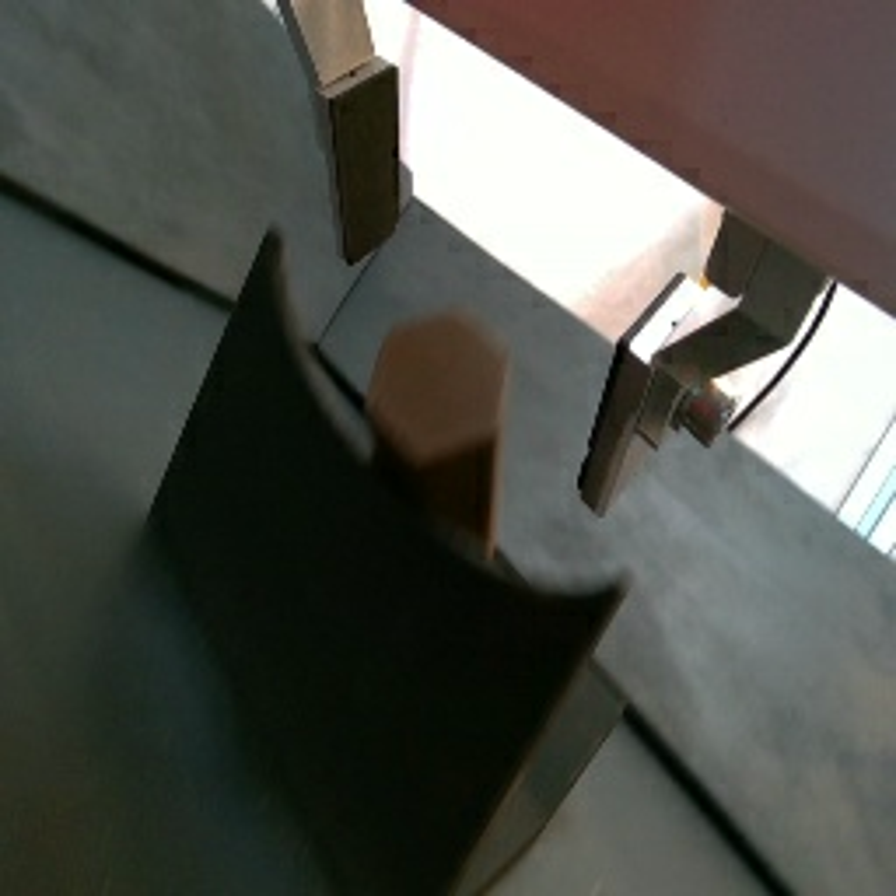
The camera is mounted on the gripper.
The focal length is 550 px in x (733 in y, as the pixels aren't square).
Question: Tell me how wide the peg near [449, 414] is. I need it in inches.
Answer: Somewhere near 1.0 in.

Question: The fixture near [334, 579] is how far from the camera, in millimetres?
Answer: It's roughly 125 mm from the lens.

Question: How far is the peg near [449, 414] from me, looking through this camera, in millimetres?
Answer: Roughly 116 mm.

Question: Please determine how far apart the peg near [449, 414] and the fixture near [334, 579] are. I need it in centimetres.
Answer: ~3.9 cm

